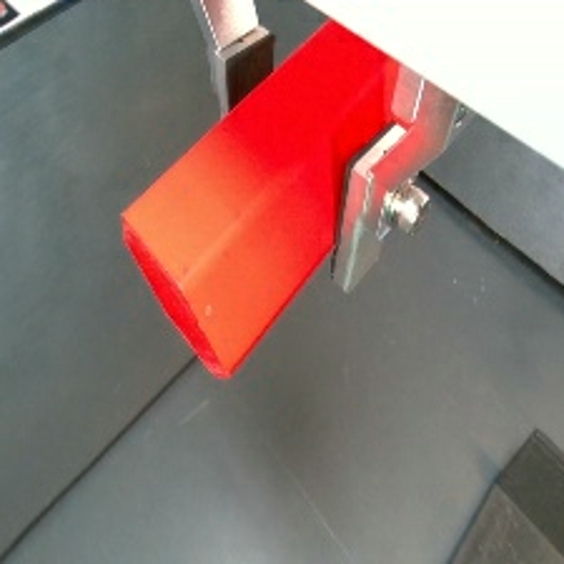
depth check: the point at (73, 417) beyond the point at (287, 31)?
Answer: no
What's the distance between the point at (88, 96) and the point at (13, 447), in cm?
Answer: 18.9 cm
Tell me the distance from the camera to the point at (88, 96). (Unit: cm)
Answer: 26.7 cm
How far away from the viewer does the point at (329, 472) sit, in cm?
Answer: 28.8 cm
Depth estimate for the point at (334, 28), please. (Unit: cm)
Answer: 14.3 cm
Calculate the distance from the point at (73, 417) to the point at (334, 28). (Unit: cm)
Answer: 26.0 cm
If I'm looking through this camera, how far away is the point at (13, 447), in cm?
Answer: 26.1 cm
